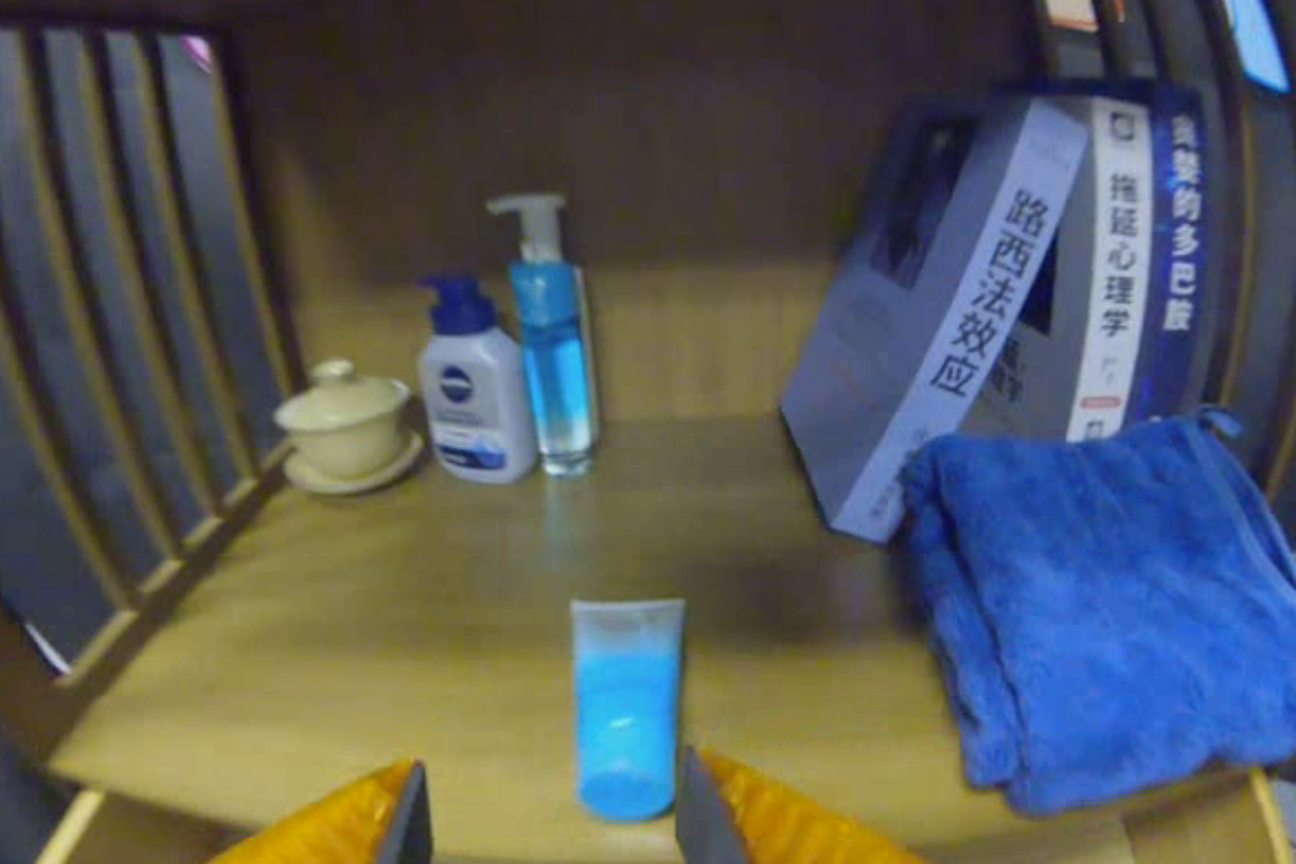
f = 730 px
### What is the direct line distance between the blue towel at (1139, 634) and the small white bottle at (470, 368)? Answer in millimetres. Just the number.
354

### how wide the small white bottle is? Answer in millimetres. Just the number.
64

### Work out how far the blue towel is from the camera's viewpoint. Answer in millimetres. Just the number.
174

